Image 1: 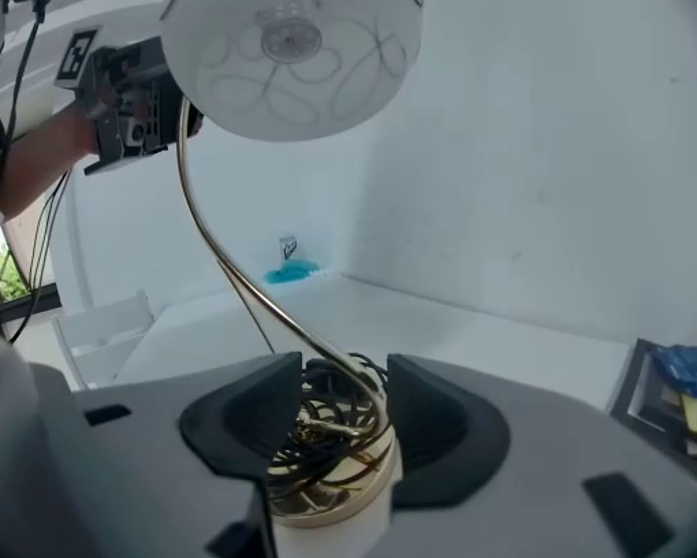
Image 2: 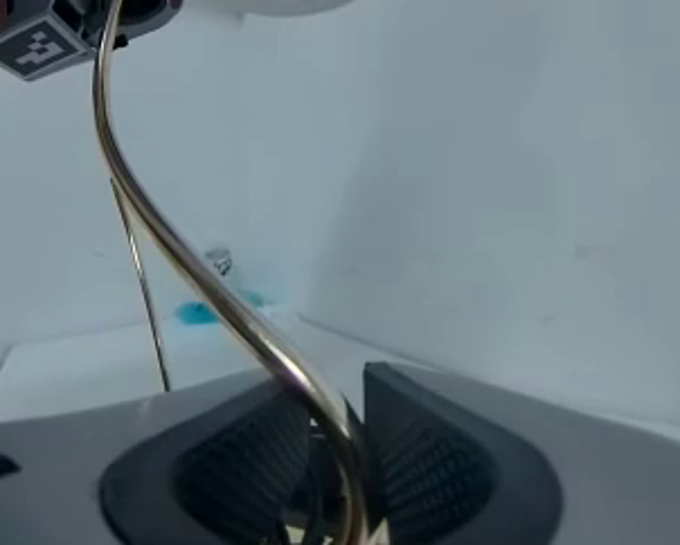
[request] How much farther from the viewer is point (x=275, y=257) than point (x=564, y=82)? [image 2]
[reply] Approximately 49.0 centimeters.
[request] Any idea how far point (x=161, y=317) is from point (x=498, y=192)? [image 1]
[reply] Approximately 86.7 centimeters.
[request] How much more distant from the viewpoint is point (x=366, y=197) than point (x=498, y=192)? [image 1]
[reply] Approximately 23.5 centimeters.
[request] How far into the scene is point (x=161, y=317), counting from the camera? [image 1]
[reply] Approximately 49.4 centimeters.
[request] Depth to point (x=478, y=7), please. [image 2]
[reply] Approximately 34.1 centimeters.
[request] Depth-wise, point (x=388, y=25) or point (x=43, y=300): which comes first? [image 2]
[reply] Point (x=388, y=25).
